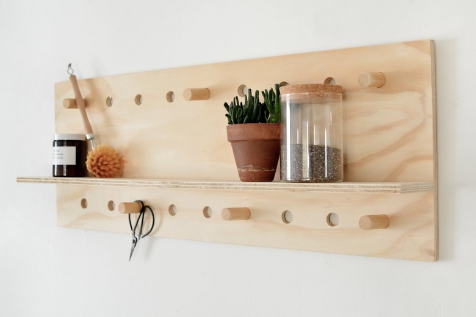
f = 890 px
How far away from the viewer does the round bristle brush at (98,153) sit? 1.75 meters
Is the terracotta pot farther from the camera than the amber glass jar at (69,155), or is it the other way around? the amber glass jar
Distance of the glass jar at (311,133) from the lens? 1.48 meters
